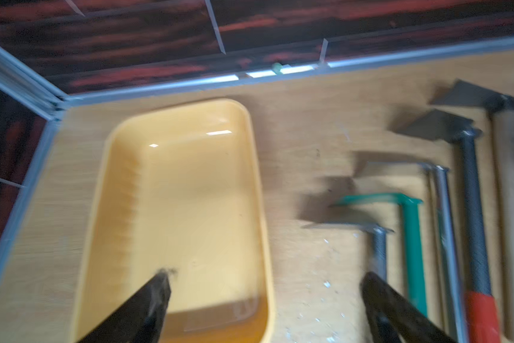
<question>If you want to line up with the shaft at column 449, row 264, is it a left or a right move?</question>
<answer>Right</answer>
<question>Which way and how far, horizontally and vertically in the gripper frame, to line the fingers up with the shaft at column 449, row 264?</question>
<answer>Right: 25.3 centimetres, then down: 14.0 centimetres</answer>
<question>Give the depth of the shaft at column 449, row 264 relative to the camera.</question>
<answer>Approx. 26.8 centimetres</answer>
